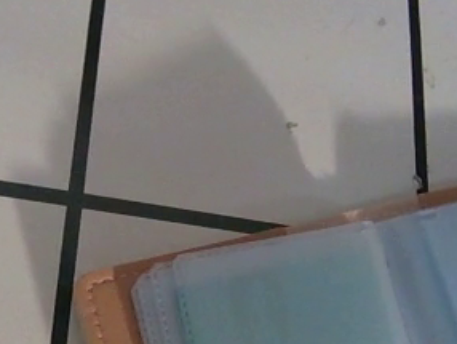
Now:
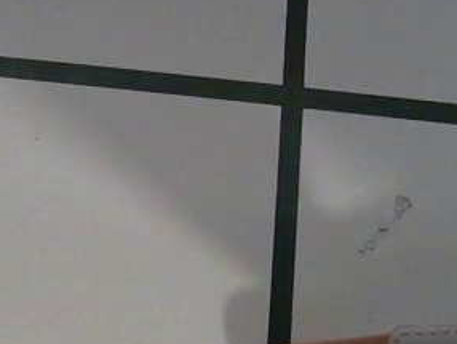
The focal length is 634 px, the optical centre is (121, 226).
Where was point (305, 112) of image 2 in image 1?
[83, 211]
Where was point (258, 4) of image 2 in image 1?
[54, 130]
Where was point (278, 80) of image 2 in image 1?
[65, 187]
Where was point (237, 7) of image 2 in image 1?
[39, 131]
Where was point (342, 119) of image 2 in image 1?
[110, 217]
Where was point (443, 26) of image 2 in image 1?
[184, 154]
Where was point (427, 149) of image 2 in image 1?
[168, 241]
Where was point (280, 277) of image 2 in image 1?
[58, 331]
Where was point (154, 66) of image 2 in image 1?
out of view
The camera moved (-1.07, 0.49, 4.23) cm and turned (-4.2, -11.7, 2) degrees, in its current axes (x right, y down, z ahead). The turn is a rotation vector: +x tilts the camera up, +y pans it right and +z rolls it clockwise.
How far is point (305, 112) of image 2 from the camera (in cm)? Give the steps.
In image 1: (83, 211)
Lens distortion: small
With the camera's turn undone = (83, 211) rotated by (4.2, 11.7, -2) degrees = (212, 163)
Parallax in x = 212 - 305 = -93 px
Pixels from centre = 212 - 121 = 91 px
Depth = (focal length * move right - pixels from centre * move ahead) / parallax = (634 * (-1.07) - 91 * 4.23) / (-93) = (-678.38 - 384.93) / (-93) = -1063.31 / (-93) = 11.4 cm
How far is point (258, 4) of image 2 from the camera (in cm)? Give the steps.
In image 1: (54, 130)
Lens distortion: small
With the camera's turn undone = (54, 130) rotated by (4.2, 11.7, -2) degrees = (180, 82)
Parallax in x = 180 - 258 = -78 px
Pixels from centre = 180 - 121 = 59 px
Depth = (focal length * move right - pixels from centre * move ahead) / parallax = (634 * (-1.07) - 59 * 4.23) / (-78) = (-678.38 - 249.57) / (-78) = -927.95 / (-78) = 11.9 cm
